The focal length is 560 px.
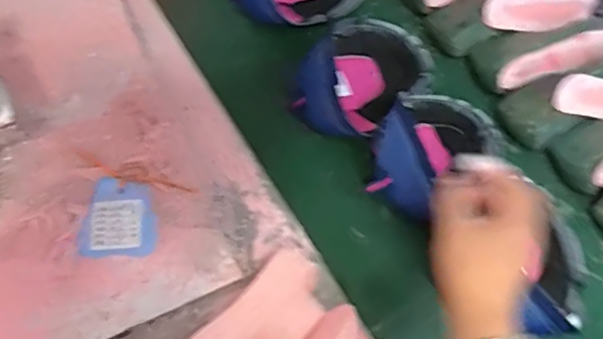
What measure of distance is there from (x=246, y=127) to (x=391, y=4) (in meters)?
0.303

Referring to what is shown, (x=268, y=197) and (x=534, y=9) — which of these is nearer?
(x=268, y=197)

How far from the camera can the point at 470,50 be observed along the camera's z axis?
795 mm

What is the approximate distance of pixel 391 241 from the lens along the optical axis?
67.6 cm

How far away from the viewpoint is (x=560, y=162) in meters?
0.731

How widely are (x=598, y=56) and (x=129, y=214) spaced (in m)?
0.644

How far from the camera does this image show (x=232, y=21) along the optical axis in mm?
787

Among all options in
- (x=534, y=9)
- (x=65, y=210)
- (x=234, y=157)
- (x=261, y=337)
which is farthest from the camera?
(x=534, y=9)

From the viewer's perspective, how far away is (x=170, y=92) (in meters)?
0.703

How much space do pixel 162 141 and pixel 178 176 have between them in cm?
4.8

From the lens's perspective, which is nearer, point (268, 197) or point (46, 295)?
point (46, 295)

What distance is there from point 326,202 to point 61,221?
1.006ft

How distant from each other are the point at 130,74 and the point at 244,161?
0.181 metres

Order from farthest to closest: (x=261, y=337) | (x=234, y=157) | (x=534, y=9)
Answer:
1. (x=534, y=9)
2. (x=234, y=157)
3. (x=261, y=337)

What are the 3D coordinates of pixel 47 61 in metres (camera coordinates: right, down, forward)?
(-0.321, -0.136, 0.686)

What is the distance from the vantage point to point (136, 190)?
637 mm

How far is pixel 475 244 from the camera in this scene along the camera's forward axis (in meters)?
0.446

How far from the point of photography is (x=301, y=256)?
58.8cm

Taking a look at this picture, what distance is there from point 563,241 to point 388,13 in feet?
1.298

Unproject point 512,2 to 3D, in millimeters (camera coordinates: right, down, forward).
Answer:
(290, -231, 775)

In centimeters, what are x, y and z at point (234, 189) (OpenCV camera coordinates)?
(-8.0, 2.3, 66.4)

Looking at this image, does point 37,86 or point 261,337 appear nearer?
point 261,337

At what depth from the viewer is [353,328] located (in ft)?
1.756
